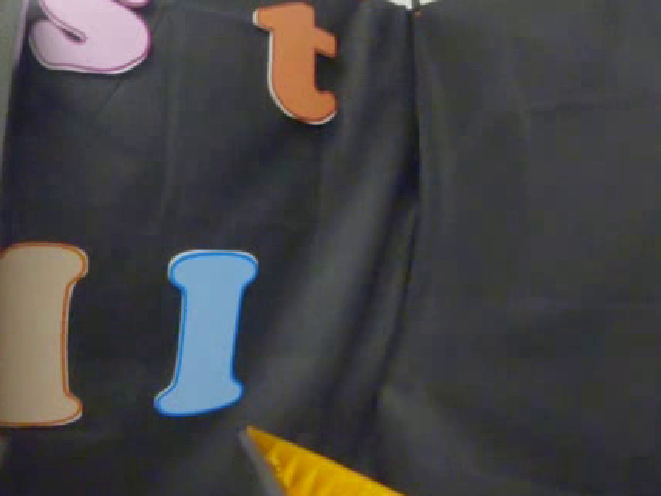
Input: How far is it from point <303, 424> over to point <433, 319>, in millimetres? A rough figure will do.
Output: 343mm
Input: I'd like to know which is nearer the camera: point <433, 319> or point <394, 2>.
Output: Point <433, 319>
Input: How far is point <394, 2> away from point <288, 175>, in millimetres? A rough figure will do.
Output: 770mm
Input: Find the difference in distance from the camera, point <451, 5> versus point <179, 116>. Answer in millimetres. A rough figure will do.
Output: 323mm
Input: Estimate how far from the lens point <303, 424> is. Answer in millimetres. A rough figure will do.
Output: 908mm
